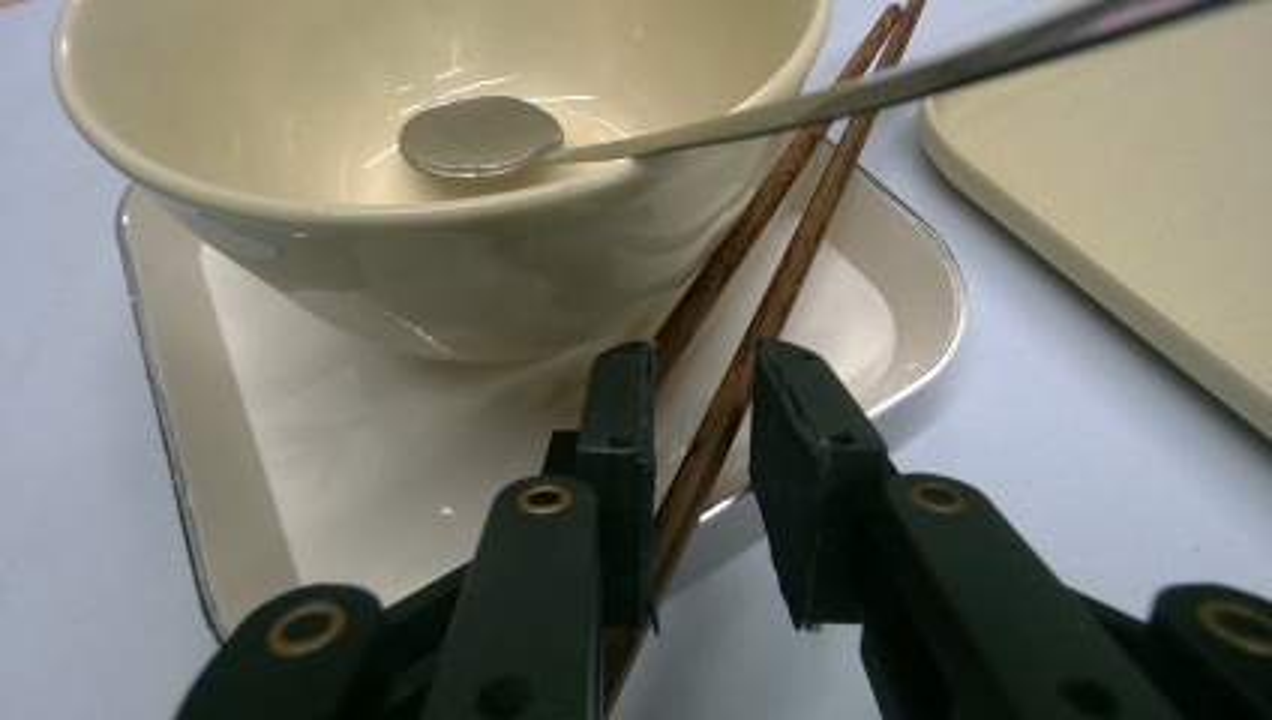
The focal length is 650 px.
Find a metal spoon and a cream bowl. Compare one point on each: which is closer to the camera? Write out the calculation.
Metal spoon: at (484, 136), depth ≈ 15.1 cm
Cream bowl: at (241, 97), depth ≈ 12.8 cm
Compare the depths: 12.8 < 15.1
Closer to the camera: cream bowl
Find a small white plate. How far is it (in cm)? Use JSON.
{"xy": [352, 445], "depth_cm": 13.1}
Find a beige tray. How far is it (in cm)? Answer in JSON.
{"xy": [1105, 148], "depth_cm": 17.4}
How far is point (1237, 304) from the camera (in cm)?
14.6
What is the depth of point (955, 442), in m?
0.13
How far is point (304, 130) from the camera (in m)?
0.14
